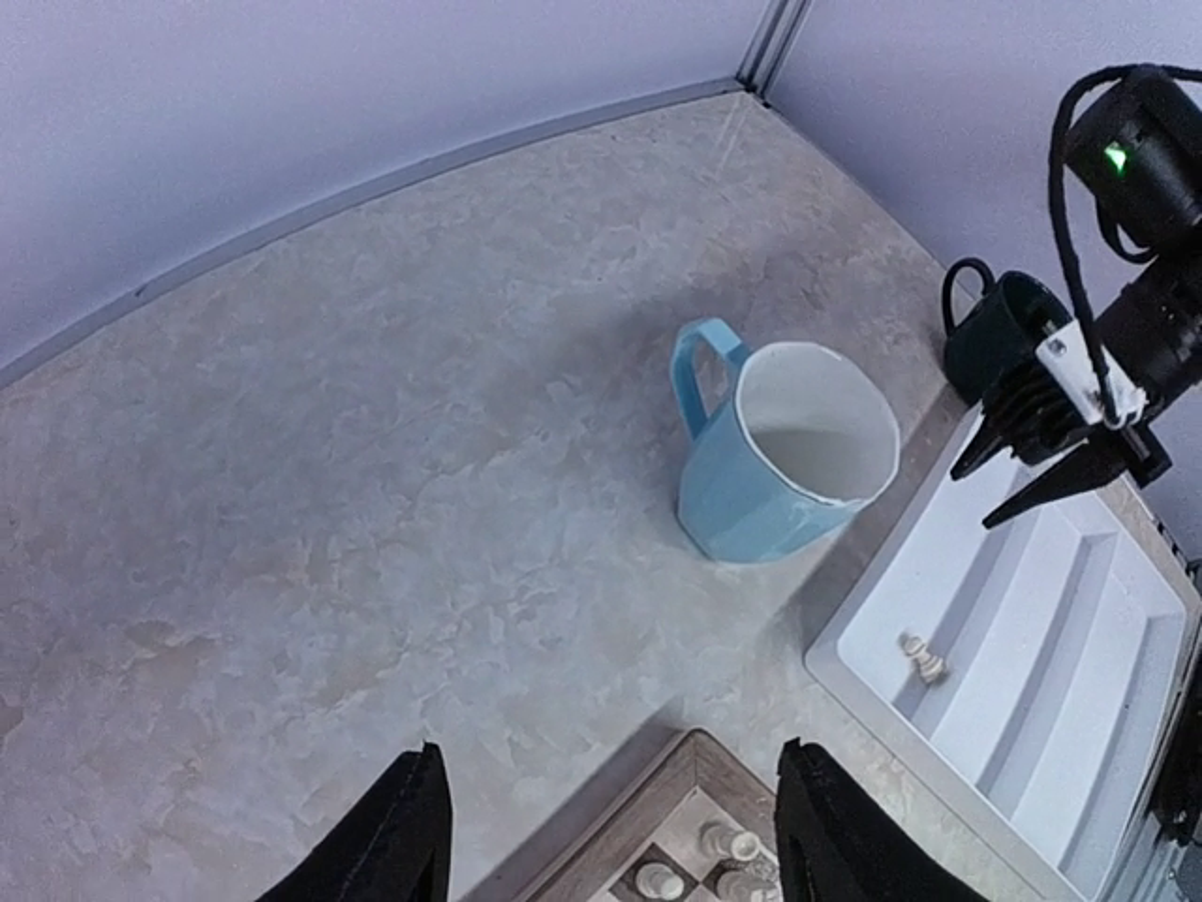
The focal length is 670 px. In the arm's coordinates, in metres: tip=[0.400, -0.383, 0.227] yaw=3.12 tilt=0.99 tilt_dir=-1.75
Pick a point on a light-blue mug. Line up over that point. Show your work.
Light-blue mug: pixel (795, 451)
Going straight down, the gripper lands at: (504, 792)
Gap right in the image ≈ 0.143 m
Gap up in the image ≈ 0.168 m
Image right, in the arm's axes = (cos(yaw), sin(yaw)) = (cos(3.12), sin(3.12)) = (-1.000, 0.022)
Image up, in the arm's axes = (-sin(yaw), cos(yaw)) = (-0.022, -1.000)
Move = gap right × image right + gap up × image up = 0.143 × (-1.000, 0.022) + 0.168 × (-0.022, -1.000) = (-0.147, -0.165) m
New position = tip + move = (0.400, -0.383) + (-0.147, -0.165) = (0.253, -0.548) m
Distance to move = √((-0.147)² + (-0.165)²) = 0.221 m
Lined up before the move (within 0.02 m)? 0.221 ≥ 0.02, so no
